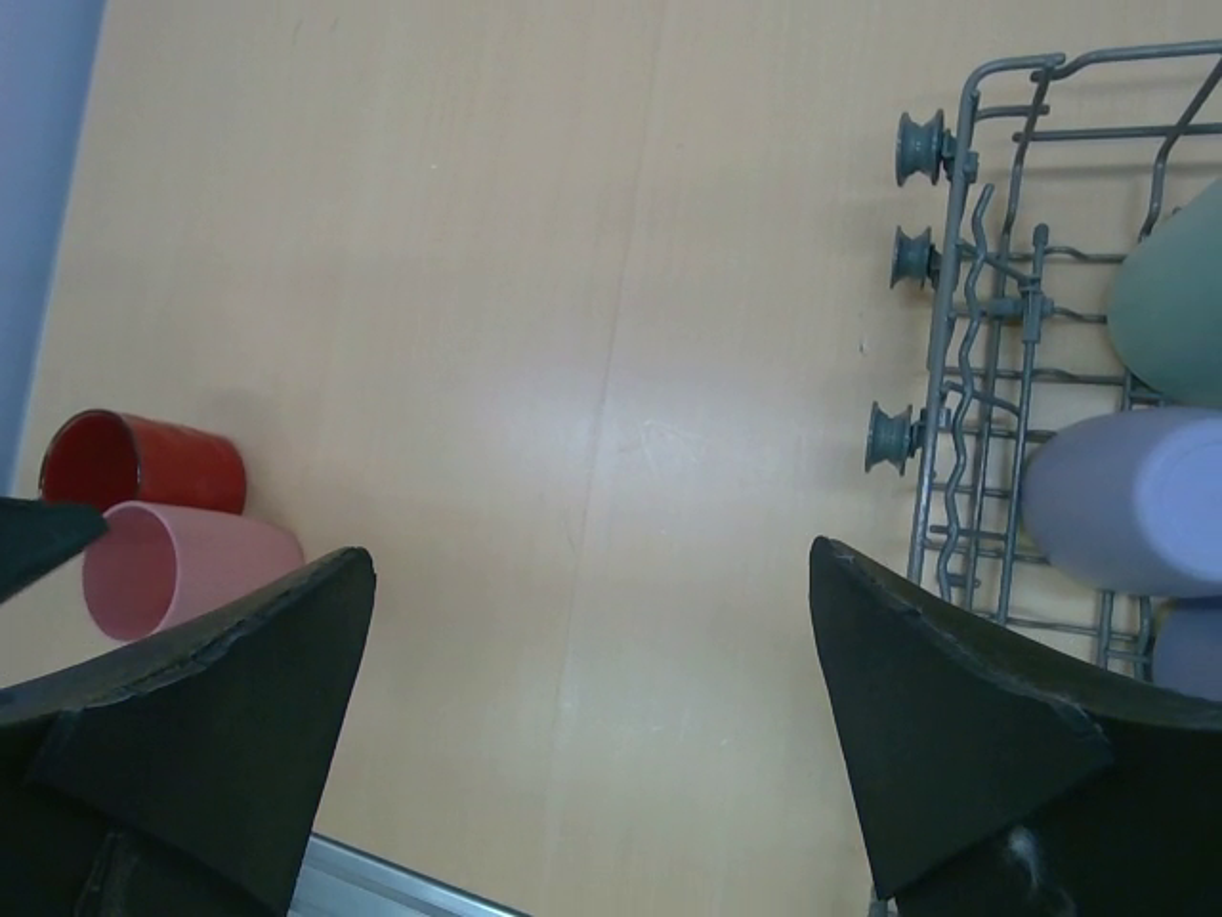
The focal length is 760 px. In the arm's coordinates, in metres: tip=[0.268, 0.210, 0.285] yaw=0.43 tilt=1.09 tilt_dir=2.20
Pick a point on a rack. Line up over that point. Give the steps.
Rack: at (995, 306)
Going straight down, the gripper lands at: (786, 585)
Offset right in the image ≈ 0.107 m
Offset up in the image ≈ 0.126 m
Image right, in the arm's axes = (cos(yaw), sin(yaw)) = (cos(0.43), sin(0.43)) = (0.909, 0.417)
Image up, in the arm's axes = (-sin(yaw), cos(yaw)) = (-0.417, 0.909)
Move = offset right × image right + offset up × image up = 0.107 × (0.909, 0.417) + 0.126 × (-0.417, 0.909) = (0.045, 0.159) m
New position = tip + move = (0.268, 0.210) + (0.045, 0.159) = (0.313, 0.369) m
Distance to move = √(0.045² + 0.159²) = 0.165 m
Lined up to begin with (within 0.02 m)? 0.165 ≥ 0.02, so no
